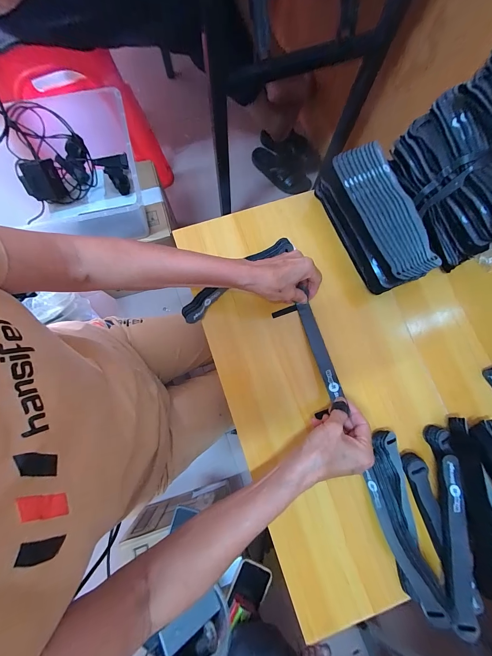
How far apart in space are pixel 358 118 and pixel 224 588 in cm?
121.5

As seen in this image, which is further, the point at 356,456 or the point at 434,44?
the point at 434,44

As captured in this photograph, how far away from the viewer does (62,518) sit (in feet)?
0.632

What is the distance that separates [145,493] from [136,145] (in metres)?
1.069

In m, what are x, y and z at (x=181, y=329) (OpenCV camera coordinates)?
(-0.119, 0.002, 0.482)

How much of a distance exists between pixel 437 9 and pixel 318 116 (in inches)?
24.12

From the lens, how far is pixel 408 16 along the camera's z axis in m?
0.522

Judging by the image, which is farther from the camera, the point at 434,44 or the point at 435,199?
the point at 434,44

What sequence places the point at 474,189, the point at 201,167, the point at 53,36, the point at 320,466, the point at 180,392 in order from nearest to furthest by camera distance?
the point at 320,466, the point at 474,189, the point at 180,392, the point at 53,36, the point at 201,167

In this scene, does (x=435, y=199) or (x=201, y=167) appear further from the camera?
(x=201, y=167)

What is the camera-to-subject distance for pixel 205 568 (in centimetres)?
26.3

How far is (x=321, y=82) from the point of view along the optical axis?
917 millimetres

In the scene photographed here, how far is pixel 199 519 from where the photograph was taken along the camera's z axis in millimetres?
305

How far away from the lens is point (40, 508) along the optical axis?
18.0cm

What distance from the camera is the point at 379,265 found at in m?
0.368

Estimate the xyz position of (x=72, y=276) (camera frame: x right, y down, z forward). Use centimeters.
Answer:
(-18.6, -5.5, 27.8)

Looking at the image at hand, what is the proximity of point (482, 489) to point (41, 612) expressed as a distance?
0.489 m

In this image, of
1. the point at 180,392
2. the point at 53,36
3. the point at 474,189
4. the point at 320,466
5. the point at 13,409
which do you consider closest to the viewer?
the point at 13,409

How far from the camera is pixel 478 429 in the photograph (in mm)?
355

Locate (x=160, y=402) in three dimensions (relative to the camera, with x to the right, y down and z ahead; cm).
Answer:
(-14.2, 12.3, 43.1)

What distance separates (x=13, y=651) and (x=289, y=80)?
4.024 feet

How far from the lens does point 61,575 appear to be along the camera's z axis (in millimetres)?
200

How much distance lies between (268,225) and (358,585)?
0.540m
